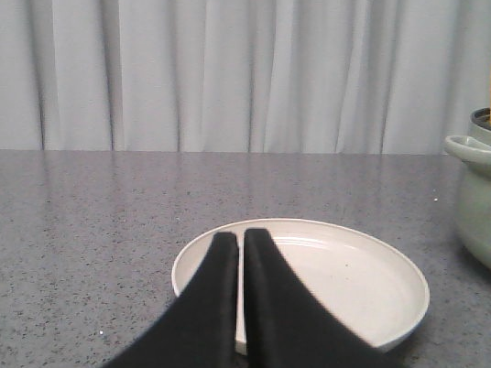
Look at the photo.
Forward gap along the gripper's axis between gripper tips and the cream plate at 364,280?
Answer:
8.2 in
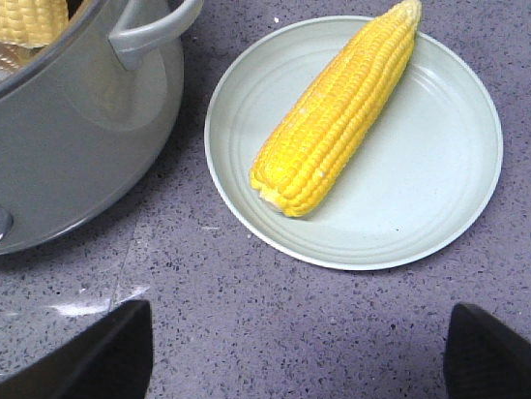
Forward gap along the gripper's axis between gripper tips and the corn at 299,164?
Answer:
7.0 in
